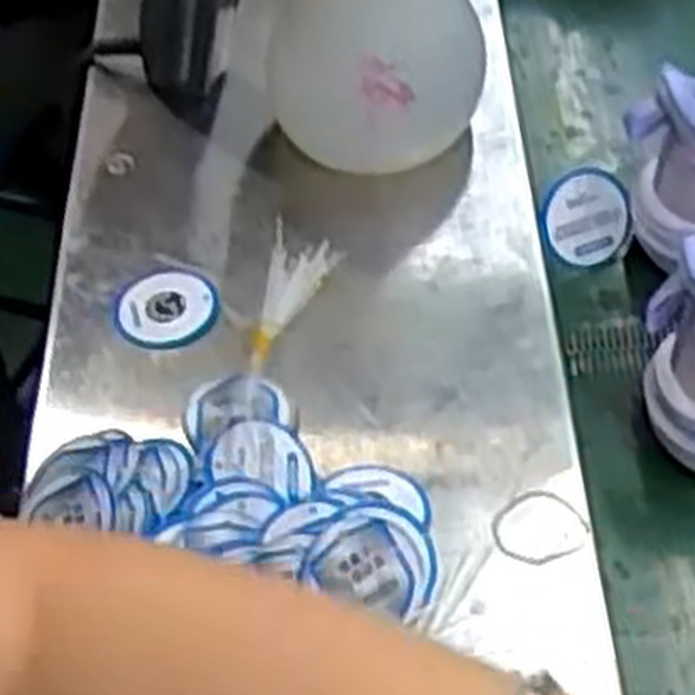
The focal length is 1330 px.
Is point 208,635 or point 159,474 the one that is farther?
point 159,474

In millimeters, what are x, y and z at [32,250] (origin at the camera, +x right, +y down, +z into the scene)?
(-358, -110, 1504)

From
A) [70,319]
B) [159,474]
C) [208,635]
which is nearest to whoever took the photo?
[208,635]

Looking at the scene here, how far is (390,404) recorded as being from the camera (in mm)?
584

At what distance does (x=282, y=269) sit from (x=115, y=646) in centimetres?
19.9

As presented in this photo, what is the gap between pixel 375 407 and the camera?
1.911ft

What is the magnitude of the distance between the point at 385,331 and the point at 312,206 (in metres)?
0.082

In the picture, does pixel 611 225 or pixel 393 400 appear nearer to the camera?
pixel 393 400

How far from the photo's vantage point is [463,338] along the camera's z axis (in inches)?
23.67

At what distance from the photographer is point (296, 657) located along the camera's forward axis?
0.351m

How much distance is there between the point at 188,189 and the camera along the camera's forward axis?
66.6 cm

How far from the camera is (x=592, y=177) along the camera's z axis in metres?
0.656

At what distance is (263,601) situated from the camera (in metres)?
0.363

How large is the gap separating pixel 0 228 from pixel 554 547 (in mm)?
1082

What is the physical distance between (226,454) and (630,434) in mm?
188

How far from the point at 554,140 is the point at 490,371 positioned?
0.188 m

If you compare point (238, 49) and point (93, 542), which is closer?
point (93, 542)

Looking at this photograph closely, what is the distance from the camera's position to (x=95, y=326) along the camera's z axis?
607 millimetres

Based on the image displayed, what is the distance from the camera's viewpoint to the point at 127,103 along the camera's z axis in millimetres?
733

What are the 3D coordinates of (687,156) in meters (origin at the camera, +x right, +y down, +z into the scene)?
(0.153, -0.086, 0.610)

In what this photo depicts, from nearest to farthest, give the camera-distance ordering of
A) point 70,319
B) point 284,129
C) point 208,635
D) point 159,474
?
point 208,635
point 159,474
point 70,319
point 284,129

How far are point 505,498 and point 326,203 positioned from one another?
0.193 m

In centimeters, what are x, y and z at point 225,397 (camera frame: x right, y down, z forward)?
(-5.3, 2.2, 57.8)
